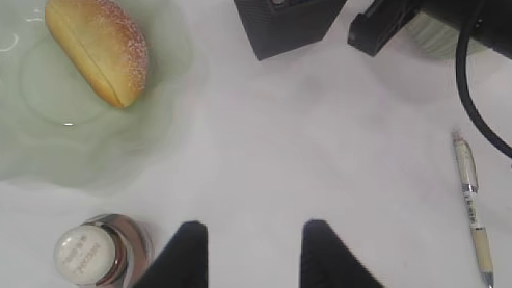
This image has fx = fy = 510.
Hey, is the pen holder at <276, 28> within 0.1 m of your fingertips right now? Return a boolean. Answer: false
